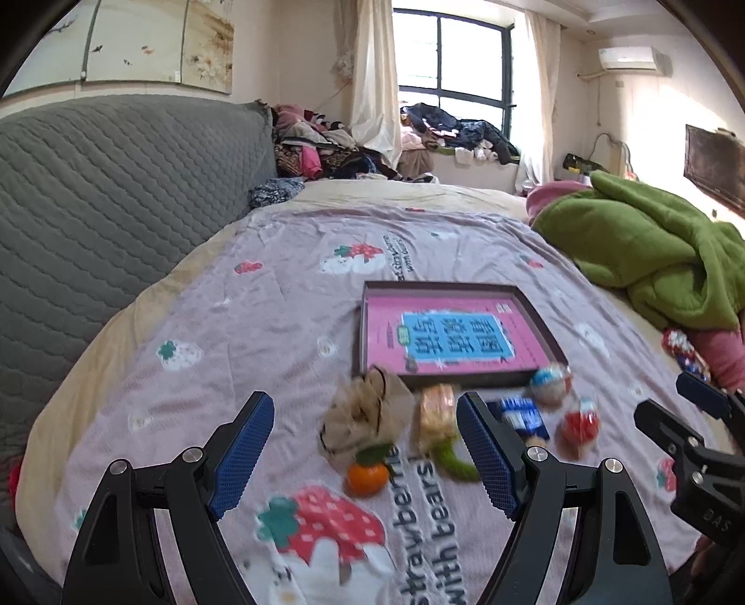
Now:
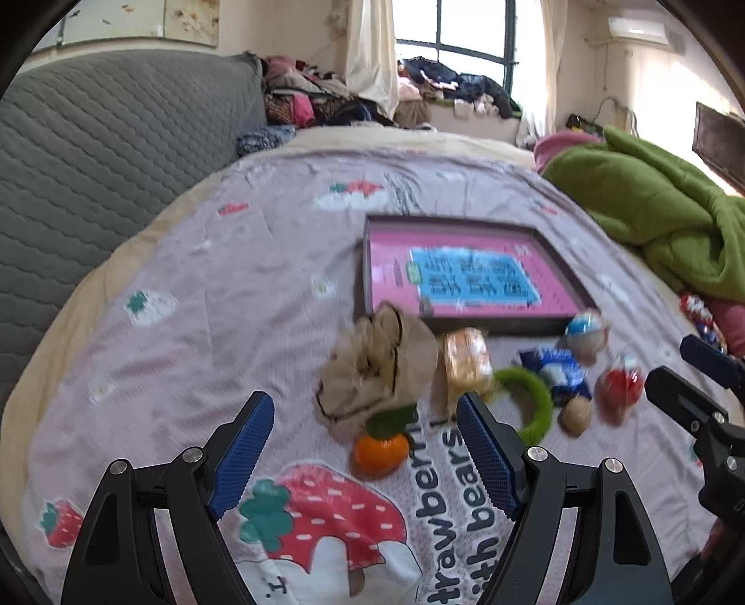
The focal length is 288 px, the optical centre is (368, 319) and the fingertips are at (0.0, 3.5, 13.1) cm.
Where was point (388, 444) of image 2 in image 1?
[373, 472]
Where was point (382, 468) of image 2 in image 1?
[367, 489]
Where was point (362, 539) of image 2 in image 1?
[350, 541]
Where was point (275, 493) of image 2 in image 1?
[287, 505]
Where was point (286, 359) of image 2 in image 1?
[296, 406]
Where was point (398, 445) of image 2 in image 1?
[381, 473]
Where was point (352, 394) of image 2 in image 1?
[347, 434]
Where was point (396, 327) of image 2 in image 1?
[382, 385]
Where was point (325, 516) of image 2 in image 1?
[324, 523]
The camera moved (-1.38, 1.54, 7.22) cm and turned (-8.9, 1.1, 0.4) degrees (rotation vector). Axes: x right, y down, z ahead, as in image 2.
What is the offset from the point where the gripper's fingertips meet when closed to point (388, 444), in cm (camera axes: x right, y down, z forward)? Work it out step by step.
Same point in image 1: (373, 472)
Lens distortion: too large to triangulate
Depth ~ 18.0 cm
Right of the camera ~ 1.4 cm
Down from the camera ~ 8.4 cm
Offset = (right, down, depth) - fingertips = (1.4, 8.4, 18.0) - (0.0, 3.5, 13.1) = (1.4, 4.9, 4.9) cm
Between the fingers? no
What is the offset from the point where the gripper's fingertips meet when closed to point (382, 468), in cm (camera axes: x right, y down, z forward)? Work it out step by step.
Same point in image 1: (367, 489)
Lens distortion: too large to triangulate
Depth ~ 17.8 cm
Right of the camera ~ 0.9 cm
Down from the camera ~ 10.2 cm
Offset = (right, down, depth) - fingertips = (0.9, 10.2, 17.8) - (0.0, 3.5, 13.1) = (0.9, 6.7, 4.7) cm
Between the fingers? no
